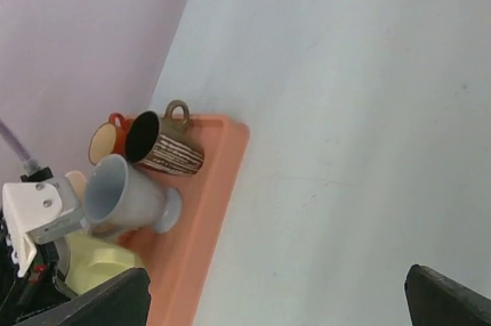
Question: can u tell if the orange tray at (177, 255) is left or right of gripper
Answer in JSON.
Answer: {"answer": "left"}

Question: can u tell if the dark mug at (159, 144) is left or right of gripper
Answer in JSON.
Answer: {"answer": "left"}

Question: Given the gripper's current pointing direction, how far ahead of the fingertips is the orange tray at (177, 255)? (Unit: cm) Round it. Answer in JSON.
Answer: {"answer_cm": 25}

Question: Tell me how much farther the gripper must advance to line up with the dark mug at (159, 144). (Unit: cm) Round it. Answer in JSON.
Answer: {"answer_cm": 32}

